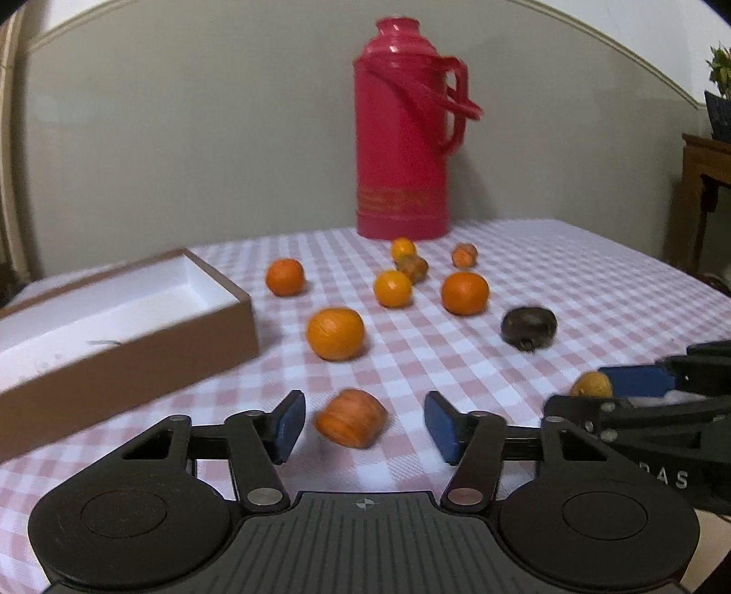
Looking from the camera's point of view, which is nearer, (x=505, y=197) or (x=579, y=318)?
(x=579, y=318)

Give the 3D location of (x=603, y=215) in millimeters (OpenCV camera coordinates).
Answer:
(658, -274, 743)

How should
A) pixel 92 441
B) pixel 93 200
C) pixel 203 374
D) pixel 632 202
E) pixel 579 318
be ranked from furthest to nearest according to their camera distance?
pixel 632 202 → pixel 93 200 → pixel 579 318 → pixel 203 374 → pixel 92 441

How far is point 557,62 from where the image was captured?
54.0 centimetres

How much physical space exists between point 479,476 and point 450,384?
13.7cm

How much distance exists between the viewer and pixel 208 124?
0.48 m

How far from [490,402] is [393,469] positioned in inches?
2.93

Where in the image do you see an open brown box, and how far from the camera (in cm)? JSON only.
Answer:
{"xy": [114, 320], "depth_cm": 28.7}

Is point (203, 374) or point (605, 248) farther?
point (605, 248)

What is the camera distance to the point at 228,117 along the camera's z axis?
1.592 ft

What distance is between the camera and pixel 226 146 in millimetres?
507

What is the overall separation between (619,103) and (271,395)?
107.8cm

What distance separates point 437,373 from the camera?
0.21 meters

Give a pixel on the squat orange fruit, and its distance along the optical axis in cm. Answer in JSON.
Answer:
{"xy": [351, 424], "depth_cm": 15.0}

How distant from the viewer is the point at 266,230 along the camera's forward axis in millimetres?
589

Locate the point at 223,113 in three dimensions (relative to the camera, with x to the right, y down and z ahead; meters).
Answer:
(-0.244, -0.348, 0.480)

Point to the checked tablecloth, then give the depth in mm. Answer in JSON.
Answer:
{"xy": [571, 283], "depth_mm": 344}

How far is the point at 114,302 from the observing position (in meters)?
0.31

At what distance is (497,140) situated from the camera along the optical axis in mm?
605

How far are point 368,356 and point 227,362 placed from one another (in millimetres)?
97
